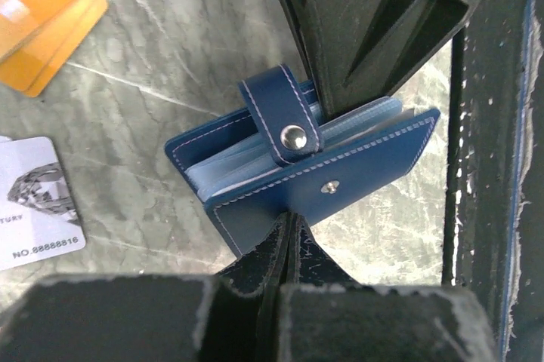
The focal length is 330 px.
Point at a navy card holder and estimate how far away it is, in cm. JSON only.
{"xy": [271, 161], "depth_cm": 13.3}
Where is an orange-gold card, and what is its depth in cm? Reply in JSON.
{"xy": [15, 72], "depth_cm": 13.5}
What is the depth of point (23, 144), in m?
0.140
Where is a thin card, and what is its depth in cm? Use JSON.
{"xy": [35, 233], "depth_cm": 14.6}
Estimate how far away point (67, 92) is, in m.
0.145
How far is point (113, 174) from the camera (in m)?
0.156
